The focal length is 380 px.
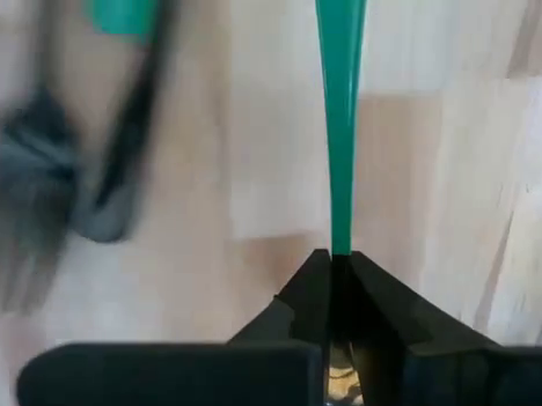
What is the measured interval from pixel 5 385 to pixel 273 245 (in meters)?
0.121

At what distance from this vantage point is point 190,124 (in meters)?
0.130

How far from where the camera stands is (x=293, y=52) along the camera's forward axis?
125 mm

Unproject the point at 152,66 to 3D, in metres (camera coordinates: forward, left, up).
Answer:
(0.120, 0.036, 0.042)

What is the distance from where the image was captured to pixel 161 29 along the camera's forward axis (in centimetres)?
11.5

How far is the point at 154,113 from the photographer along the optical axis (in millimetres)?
126

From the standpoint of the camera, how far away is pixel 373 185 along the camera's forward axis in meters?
0.149

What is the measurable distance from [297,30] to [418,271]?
4.58 inches

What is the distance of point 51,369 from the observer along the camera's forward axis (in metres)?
0.036

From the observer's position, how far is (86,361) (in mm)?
35

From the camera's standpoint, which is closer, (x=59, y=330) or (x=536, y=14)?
(x=536, y=14)

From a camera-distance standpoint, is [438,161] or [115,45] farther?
[438,161]

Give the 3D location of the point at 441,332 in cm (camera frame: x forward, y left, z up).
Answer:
(6.0, -2.8, -2.1)

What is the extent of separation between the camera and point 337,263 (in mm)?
94

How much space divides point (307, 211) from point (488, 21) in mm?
97

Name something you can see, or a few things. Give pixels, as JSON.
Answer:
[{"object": "slim green-handled utensil", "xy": [339, 112]}]

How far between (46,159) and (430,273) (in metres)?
0.160

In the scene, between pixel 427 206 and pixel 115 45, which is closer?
pixel 115 45
